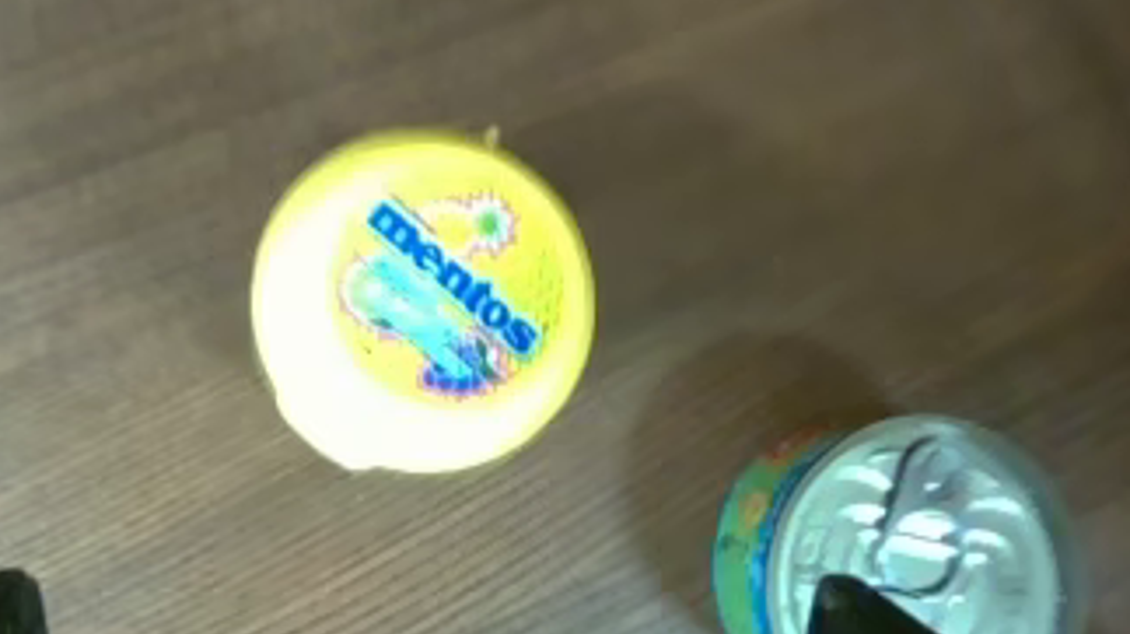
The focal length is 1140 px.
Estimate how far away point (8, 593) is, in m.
0.088
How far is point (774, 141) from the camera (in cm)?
29.7
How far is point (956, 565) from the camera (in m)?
0.253
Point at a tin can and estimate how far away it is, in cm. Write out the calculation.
Position in the image: (907, 506)
Opposite edges: (715, 550), (1078, 565)
Size in pixels = √((1078 - 715)² + (565 - 550)²) = 363 px
True size ≈ 8.1 cm
Distance from the camera = focal length · true size / size in pixels = 1140 · 8.1 / 363 = 25.4 cm
